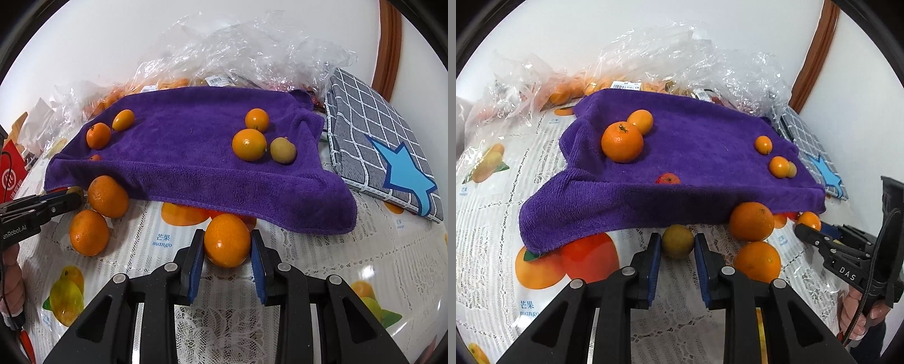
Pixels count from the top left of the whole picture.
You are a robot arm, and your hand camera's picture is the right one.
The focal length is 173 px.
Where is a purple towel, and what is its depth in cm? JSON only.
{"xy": [694, 140], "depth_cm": 23.5}
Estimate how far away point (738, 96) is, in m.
0.34
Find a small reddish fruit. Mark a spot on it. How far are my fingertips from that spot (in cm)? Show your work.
Where the fingertips would meet: at (678, 238), depth: about 13.1 cm
Small reddish fruit: at (668, 179), depth: about 14.6 cm
Forward = object depth - fingertip depth = 14.6 - 13.1 = 1.5 cm
Right of the fingertips: about -0.8 cm
Down from the fingertips: about -4.7 cm
Straight-line distance = sqrt(forward^2 + right^2 + down^2) = sqrt(1.5^2 + (-0.8)^2 + (-4.7)^2) = 5.0 cm
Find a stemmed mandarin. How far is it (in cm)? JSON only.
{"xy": [622, 141], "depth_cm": 14.6}
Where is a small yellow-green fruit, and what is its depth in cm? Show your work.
Position in the image: (678, 241)
Edges: (677, 223), (679, 260)
Span in the image = sqrt((679 - 677)^2 + (260 - 223)^2) = 37 px
True span: about 2.5 cm
Distance from the camera = focal length * true span / span in the image = 173 * 2.5 / 37 = 11.7 cm
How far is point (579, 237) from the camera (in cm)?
11.0
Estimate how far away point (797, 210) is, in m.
0.20
